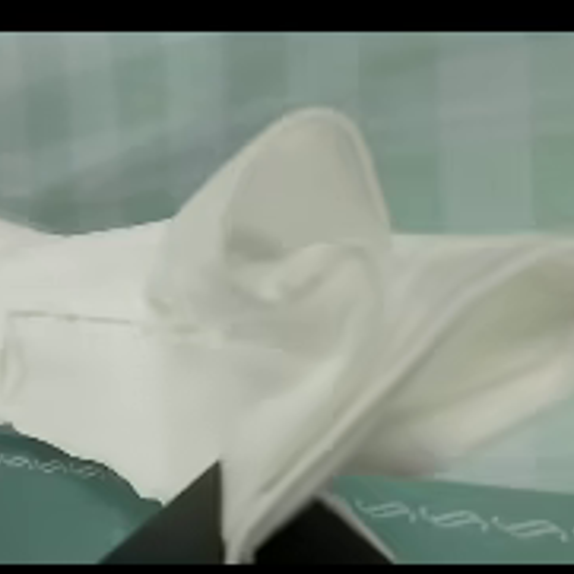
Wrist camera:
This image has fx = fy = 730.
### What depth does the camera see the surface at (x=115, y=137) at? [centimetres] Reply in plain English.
Relative to the camera, the surface at (x=115, y=137) sits at a depth of 43.8 centimetres.

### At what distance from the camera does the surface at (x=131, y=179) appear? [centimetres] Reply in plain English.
The surface at (x=131, y=179) lies at roughly 43.4 centimetres from the camera.

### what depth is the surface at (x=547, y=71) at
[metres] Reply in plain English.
The distance between the lens and the surface at (x=547, y=71) is 0.321 metres.

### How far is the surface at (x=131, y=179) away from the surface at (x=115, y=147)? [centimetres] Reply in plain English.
The straight-line distance between the surface at (x=131, y=179) and the surface at (x=115, y=147) is 2.3 centimetres.

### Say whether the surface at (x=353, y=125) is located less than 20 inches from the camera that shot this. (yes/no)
Yes.

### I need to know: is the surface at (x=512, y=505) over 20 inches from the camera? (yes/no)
No.

